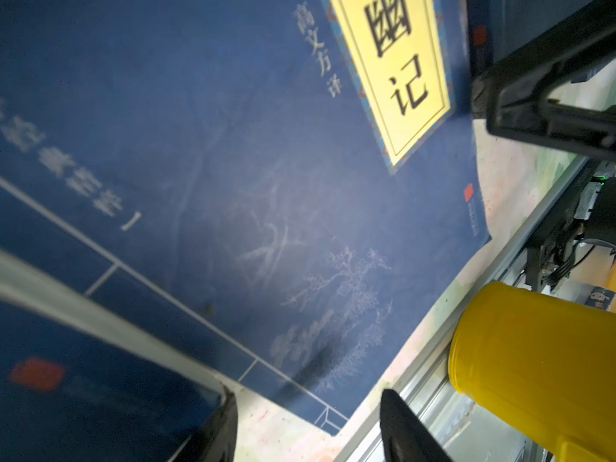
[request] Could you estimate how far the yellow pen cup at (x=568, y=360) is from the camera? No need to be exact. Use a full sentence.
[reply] The yellow pen cup at (x=568, y=360) appears at a camera distance of 137 mm.
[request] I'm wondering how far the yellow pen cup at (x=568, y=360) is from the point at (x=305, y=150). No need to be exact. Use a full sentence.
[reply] Measured point to point, the point at (x=305, y=150) and the yellow pen cup at (x=568, y=360) are 178 mm apart.
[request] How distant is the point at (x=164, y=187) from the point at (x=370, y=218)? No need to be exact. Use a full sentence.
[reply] The actual distance between the point at (x=370, y=218) and the point at (x=164, y=187) is close to 68 mm.
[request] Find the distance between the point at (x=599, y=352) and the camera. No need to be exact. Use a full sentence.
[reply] The point at (x=599, y=352) has a depth from the camera of 131 mm.
